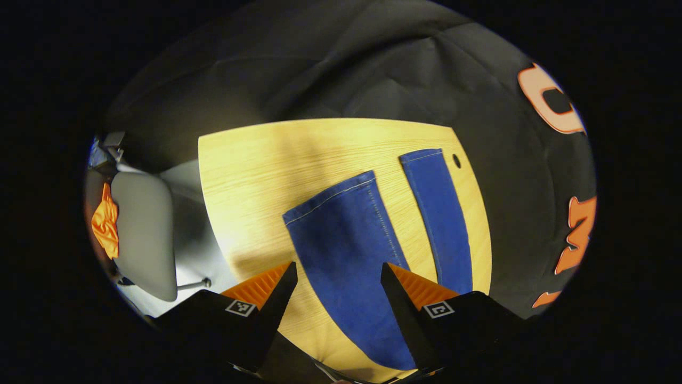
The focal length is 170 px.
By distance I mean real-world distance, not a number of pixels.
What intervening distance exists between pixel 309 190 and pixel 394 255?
17.8 cm

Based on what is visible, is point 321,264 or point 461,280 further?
point 461,280

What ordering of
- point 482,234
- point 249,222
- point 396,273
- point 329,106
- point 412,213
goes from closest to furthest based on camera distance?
point 396,273, point 249,222, point 412,213, point 482,234, point 329,106

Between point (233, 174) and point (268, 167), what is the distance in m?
0.05

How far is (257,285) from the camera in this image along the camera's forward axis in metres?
0.10

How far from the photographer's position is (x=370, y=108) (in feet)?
2.48

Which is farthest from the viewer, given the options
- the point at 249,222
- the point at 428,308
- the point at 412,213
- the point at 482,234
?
the point at 482,234

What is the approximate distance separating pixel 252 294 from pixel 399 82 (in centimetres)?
87.6

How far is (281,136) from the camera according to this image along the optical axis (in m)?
0.23

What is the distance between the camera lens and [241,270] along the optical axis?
0.525 ft

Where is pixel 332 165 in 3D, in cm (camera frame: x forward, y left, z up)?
(25.9, 1.2, 5.2)

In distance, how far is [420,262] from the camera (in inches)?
11.56

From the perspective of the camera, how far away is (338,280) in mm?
208

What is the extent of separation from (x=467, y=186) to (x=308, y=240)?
0.59m

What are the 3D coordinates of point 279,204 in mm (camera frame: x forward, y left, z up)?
(207, 77, -13)

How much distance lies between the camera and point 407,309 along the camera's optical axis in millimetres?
74

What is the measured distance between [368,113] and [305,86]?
1.198ft

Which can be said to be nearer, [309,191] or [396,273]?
[396,273]

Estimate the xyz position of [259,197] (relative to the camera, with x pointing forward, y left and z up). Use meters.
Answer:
(0.196, 0.101, -0.003)

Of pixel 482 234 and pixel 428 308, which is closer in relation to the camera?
pixel 428 308

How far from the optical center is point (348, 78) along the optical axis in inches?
23.88

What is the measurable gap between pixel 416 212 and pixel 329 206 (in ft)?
0.64

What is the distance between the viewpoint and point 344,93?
0.71 meters
